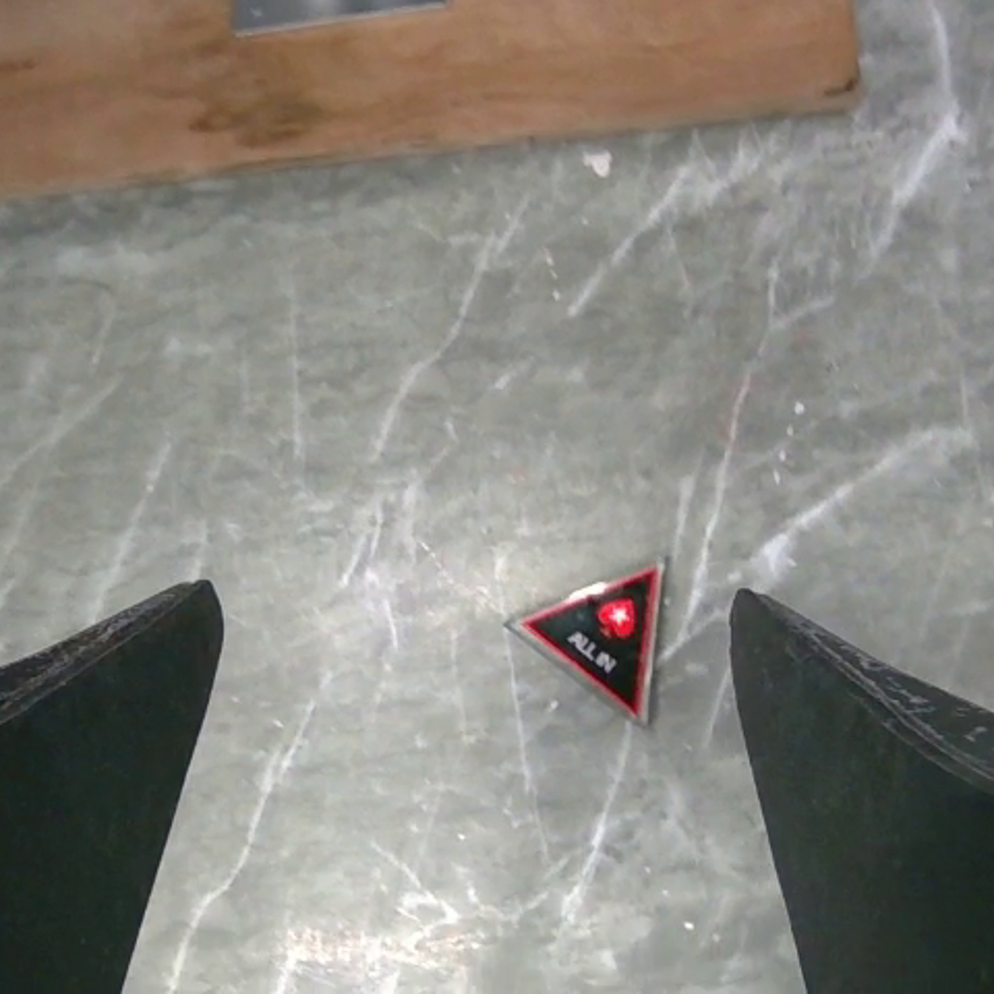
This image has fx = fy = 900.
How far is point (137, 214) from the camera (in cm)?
41.0
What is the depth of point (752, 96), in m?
0.371
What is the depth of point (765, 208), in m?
0.376
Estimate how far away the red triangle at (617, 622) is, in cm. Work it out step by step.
Real size ≈ 5.4 cm
Edge pixels: (580, 673), (661, 563)
Apparent size = √((661 - 580)² + (673 - 563)²) = 137 px
Distance = focal length · real size / apparent size = 900 · 5.4 / 137 = 35.5 cm
